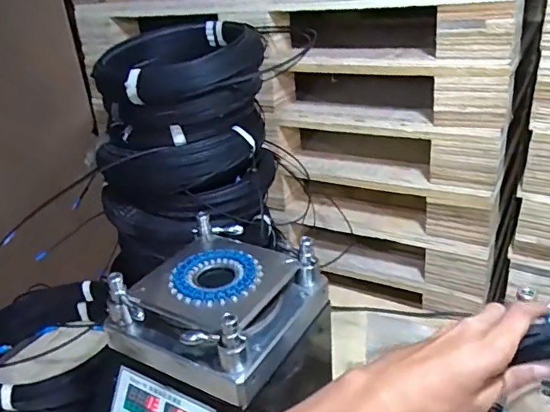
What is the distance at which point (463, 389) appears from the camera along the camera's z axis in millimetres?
383

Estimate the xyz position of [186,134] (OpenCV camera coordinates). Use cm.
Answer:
(-15.6, -12.6, 89.8)

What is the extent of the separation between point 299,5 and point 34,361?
82.5 cm

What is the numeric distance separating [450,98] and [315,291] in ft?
1.50

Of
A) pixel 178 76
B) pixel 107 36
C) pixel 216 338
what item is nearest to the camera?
pixel 216 338

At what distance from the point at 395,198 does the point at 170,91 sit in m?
0.53

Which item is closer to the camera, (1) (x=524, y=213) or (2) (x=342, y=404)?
(2) (x=342, y=404)

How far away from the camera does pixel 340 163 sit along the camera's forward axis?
3.687ft

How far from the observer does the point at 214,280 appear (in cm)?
69.1

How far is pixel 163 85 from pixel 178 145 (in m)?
0.11

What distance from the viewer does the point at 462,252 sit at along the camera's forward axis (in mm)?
1040

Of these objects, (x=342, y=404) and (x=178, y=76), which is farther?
(x=178, y=76)

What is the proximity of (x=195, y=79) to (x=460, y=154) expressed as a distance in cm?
50.2

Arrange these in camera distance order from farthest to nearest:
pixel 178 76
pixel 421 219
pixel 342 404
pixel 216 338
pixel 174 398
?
pixel 421 219 > pixel 178 76 > pixel 174 398 > pixel 216 338 > pixel 342 404

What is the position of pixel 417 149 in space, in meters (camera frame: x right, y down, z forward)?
(0.279, -0.111, 1.008)

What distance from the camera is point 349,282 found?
119.3 cm

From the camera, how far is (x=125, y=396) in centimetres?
64.6

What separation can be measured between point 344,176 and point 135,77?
50.3 centimetres

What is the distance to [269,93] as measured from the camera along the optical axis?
109.2 cm

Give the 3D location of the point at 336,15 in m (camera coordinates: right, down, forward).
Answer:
(0.130, -0.403, 1.080)

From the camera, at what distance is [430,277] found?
1.11 metres

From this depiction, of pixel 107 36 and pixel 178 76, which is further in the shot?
pixel 107 36

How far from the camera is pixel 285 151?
112.4cm
